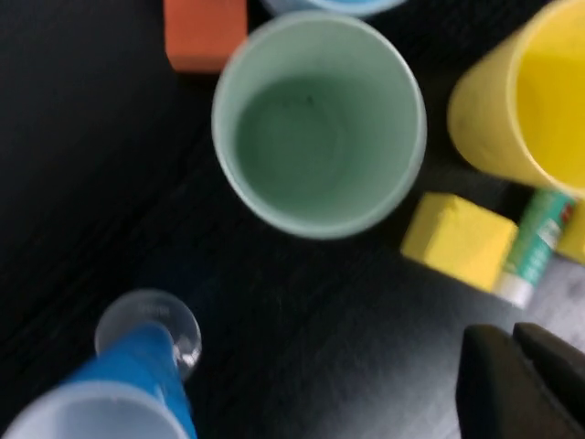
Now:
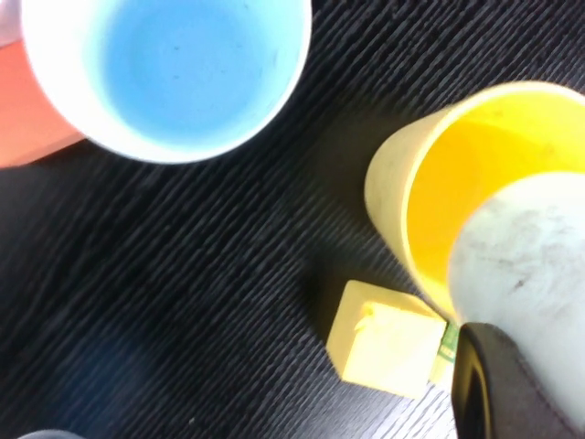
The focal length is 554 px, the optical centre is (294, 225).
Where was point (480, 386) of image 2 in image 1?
on the gripper
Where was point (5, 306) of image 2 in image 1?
[129, 186]
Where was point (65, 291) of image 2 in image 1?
[182, 181]
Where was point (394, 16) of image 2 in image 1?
out of view
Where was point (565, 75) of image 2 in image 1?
out of view
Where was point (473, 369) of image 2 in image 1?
on the gripper
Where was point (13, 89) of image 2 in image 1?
out of view
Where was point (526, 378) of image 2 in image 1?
on the gripper
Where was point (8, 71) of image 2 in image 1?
out of view
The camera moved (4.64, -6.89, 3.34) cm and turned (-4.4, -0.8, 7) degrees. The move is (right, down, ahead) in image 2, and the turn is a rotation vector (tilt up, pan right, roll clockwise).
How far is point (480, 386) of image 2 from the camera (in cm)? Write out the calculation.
Match in image 1: it moves with the camera, so can't triangulate
Estimated depth ≈ 9.5 cm
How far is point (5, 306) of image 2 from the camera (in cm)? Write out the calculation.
Match in image 1: (129, 186)
Lens distortion: small
Without the rotation = (129, 186) rotated by (4.4, 0.8, -7) degrees = (130, 163)
Shift in y = 163 - 306 = -143 px
Pixels from centre = 163 - 225 = -62 px
Depth = (focal length × move down - pixels from centre × move ahead) / shift = (554 × (-6.89) - (-62) × 3.34) / (-143) = (-3817.06 - (-207.08)) / (-143) = -3609.98 / (-143) = 25.2 cm
